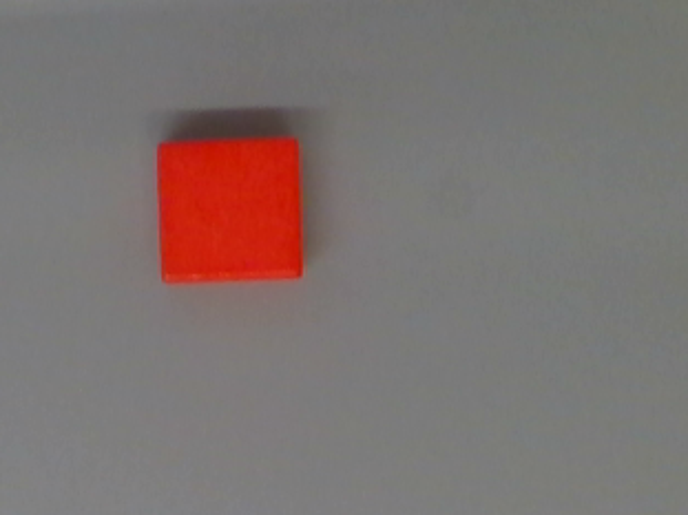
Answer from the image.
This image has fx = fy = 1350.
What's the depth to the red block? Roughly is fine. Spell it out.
seventeen inches
